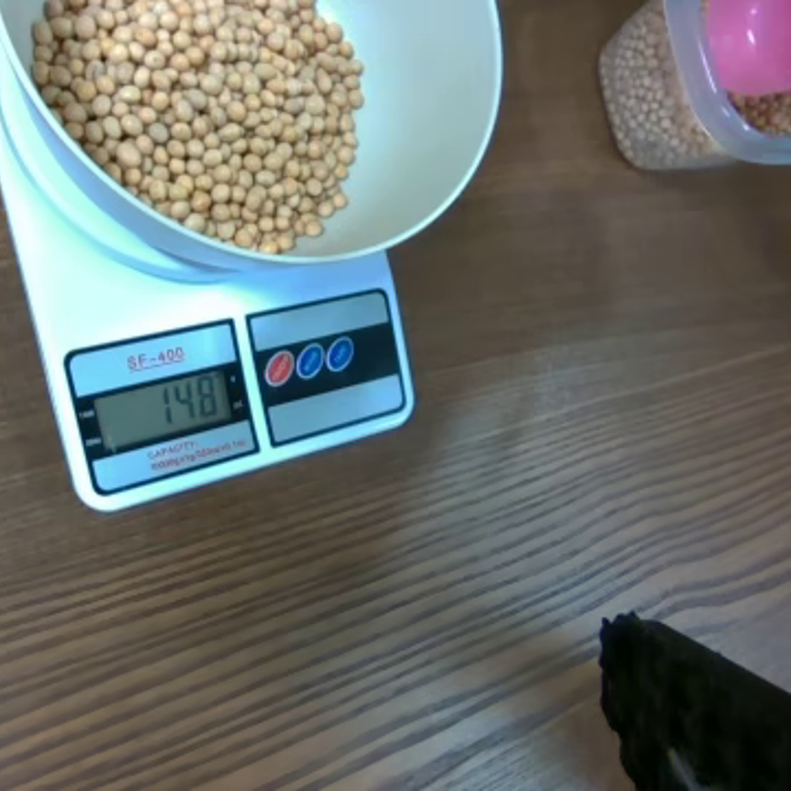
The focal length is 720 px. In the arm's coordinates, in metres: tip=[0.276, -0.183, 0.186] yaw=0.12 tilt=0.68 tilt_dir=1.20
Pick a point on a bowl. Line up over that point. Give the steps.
Bowl: at (427, 42)
Spot straight below the gripper: (102, 543)
Gap right in the image ≈ 0.102 m
Gap up in the image ≈ 0.190 m
Image right, in the arm's axes = (cos(yaw), sin(yaw)) = (cos(0.12), sin(0.12)) = (0.993, 0.120)
Image up, in the arm's axes = (-sin(yaw), cos(yaw)) = (-0.120, 0.993)
Move = gap right · image right + gap up · image up = 0.102 · (0.993, 0.120) + 0.190 · (-0.120, 0.993) = (0.078, 0.201) m
Goal = tip + move = (0.276, -0.183) + (0.078, 0.201) = (0.354, 0.018) m
Distance to move = √(0.078² + 0.201²) = 0.216 m
Lined up already (within 0.02 m)? 0.216 ≥ 0.02, so no
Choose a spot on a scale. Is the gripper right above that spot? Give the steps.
Scale: at (223, 370)
Spot straight below the gripper: (102, 543)
Gap right in the image ≈ 0.042 m
Gap up in the image ≈ 0.069 m
Image right, in the arm's axes = (cos(yaw), sin(yaw)) = (cos(0.12), sin(0.12)) = (0.993, 0.120)
Image up, in the arm's axes = (-sin(yaw), cos(yaw)) = (-0.120, 0.993)
Move = gap right · image right + gap up · image up = 0.042 · (0.993, 0.120) + 0.069 · (-0.120, 0.993) = (0.033, 0.074) m
Goal = tip + move = (0.276, -0.183) + (0.033, 0.074) = (0.309, -0.109) m
Distance to move = √(0.033² + 0.074²) = 0.081 m
Lined up (within 0.02 m)? 0.081 ≥ 0.02, so no
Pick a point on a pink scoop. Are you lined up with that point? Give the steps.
Pink scoop: at (783, 42)
Spot straight below the gripper: (102, 543)
Gap right in the image ≈ 0.313 m
Gap up in the image ≈ 0.247 m
Image right, in the arm's axes = (cos(yaw), sin(yaw)) = (cos(0.12), sin(0.12)) = (0.993, 0.120)
Image up, in the arm's axes = (-sin(yaw), cos(yaw)) = (-0.120, 0.993)
Move = gap right · image right + gap up · image up = 0.313 · (0.993, 0.120) + 0.247 · (-0.120, 0.993) = (0.281, 0.283) m
Goal = tip + move = (0.276, -0.183) + (0.281, 0.283) = (0.557, 0.100) m
Distance to move = √(0.281² + 0.283²) = 0.399 m
Lined up (within 0.02 m)? 0.399 ≥ 0.02, so no
